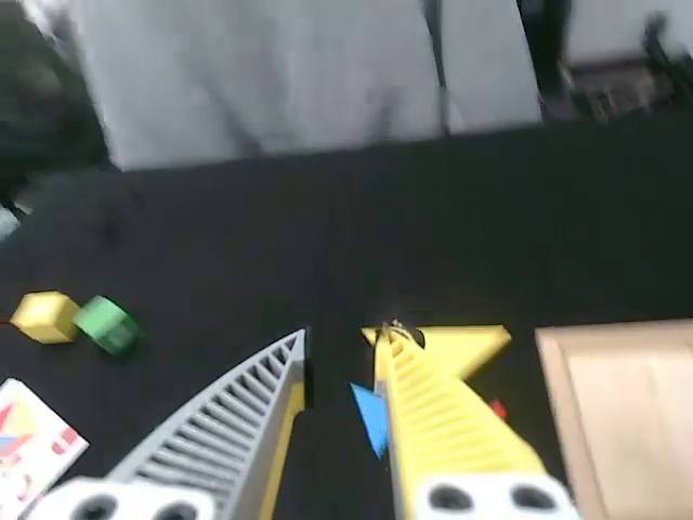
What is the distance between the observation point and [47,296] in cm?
42.9

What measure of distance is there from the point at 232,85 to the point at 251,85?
23 millimetres

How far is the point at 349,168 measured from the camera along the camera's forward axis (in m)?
0.485

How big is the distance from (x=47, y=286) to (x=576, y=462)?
0.467 metres

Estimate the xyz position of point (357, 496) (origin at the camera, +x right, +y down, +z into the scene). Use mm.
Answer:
(14, 141, 288)

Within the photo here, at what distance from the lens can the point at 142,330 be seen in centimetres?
41.1

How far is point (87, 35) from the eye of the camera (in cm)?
54.3

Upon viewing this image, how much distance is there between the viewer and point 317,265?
0.412m

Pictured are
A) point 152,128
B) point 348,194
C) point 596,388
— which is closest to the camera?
point 596,388

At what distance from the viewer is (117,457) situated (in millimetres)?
341

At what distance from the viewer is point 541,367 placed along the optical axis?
31.1 cm

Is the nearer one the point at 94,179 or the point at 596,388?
the point at 596,388

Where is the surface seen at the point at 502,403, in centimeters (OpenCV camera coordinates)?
(10.3, 9.1, 30.2)

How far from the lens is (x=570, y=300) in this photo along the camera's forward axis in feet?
1.100

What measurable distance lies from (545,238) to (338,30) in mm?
329

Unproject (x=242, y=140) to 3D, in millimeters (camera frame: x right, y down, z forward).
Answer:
(-119, -146, 633)

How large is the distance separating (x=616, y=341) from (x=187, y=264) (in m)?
0.343

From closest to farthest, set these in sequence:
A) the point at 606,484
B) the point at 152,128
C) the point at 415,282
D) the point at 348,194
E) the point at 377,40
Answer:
the point at 606,484 → the point at 415,282 → the point at 348,194 → the point at 377,40 → the point at 152,128

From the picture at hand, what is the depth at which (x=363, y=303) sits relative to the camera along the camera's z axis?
14.78 inches

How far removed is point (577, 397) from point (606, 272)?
98mm

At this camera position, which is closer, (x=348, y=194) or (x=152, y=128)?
(x=348, y=194)

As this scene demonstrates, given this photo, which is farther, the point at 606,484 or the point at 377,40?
the point at 377,40

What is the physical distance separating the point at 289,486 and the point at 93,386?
185 mm
